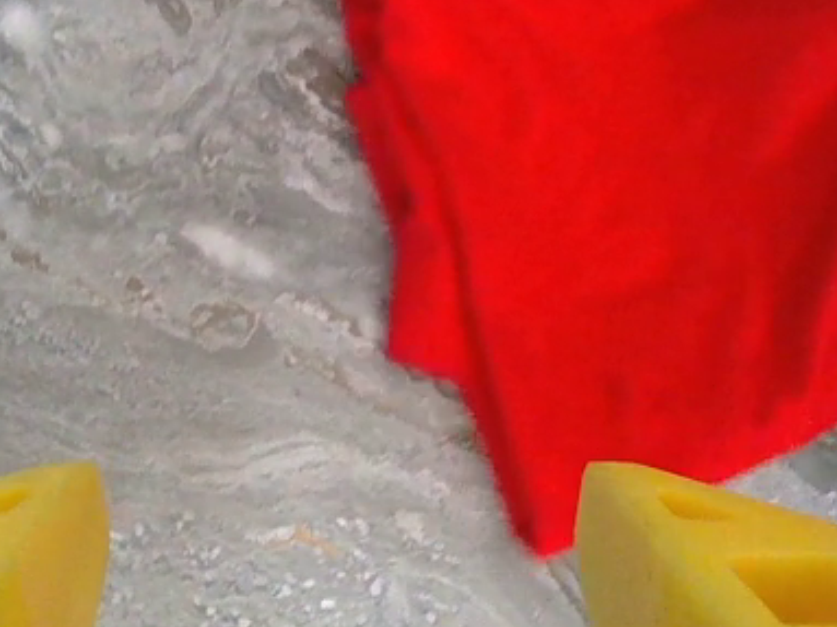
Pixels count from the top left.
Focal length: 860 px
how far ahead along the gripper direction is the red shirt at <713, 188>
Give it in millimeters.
205 mm
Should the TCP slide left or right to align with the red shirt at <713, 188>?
Right
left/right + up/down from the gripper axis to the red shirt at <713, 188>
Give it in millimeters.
132 mm right, then 58 mm down
